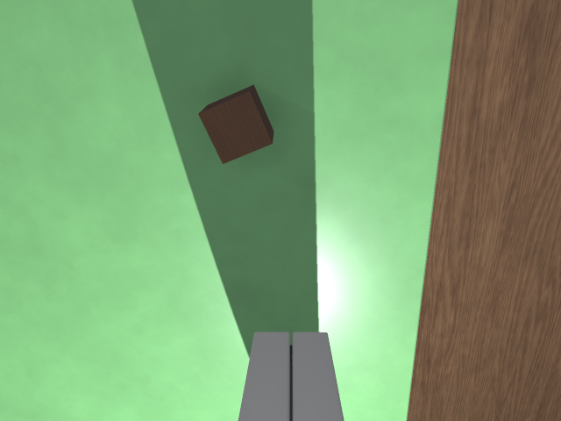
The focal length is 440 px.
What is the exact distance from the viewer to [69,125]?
16.37 inches

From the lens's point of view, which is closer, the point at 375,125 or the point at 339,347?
the point at 375,125

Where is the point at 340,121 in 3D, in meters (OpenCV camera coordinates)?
(0.057, -0.084, 0.410)

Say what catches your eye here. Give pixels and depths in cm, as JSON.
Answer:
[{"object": "cube", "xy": [237, 124], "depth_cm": 36.5}]

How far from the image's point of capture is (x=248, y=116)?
36.2 cm

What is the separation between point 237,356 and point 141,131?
0.282 meters

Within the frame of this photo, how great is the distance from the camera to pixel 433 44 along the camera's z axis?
15.06 inches

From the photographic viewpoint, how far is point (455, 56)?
41.94 inches

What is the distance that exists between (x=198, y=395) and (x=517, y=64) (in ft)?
3.431

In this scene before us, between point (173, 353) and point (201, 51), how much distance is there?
1.129ft

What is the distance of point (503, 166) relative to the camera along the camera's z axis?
3.837 feet

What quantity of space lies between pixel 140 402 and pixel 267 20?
47.2 cm

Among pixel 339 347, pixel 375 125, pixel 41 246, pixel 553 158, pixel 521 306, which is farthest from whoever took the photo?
pixel 521 306

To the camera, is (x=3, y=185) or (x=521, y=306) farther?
(x=521, y=306)

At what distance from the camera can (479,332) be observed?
1380 mm

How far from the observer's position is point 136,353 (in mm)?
520

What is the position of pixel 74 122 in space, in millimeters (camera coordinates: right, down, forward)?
(-196, -84, 414)

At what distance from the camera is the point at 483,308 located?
1.344 meters
